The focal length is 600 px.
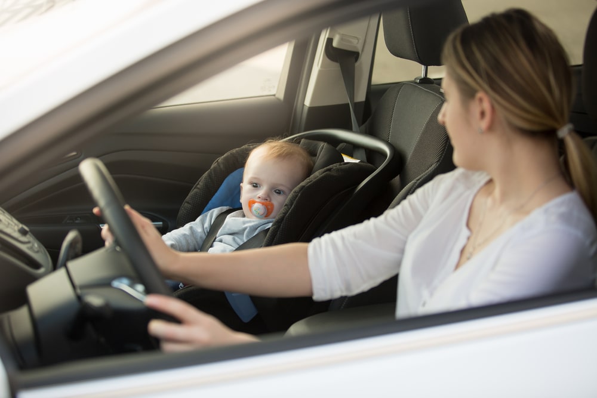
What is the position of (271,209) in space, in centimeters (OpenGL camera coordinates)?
(-9, -3, -192)

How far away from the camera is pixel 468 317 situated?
2.83 ft

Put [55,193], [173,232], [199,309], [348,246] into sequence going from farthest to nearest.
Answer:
1. [55,193]
2. [173,232]
3. [199,309]
4. [348,246]

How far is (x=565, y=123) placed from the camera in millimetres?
1050

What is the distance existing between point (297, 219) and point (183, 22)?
96 centimetres

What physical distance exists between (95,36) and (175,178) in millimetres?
1811

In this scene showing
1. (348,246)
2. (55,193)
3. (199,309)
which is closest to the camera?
(348,246)

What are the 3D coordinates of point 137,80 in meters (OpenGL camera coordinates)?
(-0.22, 0.16, -0.80)

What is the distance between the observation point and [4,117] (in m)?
0.78

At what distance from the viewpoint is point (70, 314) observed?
0.91m

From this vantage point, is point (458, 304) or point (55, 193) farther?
point (55, 193)

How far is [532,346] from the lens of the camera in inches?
33.7

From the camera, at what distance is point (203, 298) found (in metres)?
1.66

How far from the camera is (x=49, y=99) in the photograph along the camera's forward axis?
2.57 ft

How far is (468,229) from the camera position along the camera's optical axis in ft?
3.85

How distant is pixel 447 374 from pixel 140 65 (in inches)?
23.6

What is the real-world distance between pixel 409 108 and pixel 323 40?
2.28ft

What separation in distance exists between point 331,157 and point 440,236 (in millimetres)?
863

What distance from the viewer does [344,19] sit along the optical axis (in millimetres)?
884

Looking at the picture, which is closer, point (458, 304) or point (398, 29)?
point (458, 304)

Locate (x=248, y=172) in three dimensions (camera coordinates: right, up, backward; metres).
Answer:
(-0.17, 0.09, -1.98)

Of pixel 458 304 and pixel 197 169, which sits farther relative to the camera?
pixel 197 169

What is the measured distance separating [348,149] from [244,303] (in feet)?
2.94
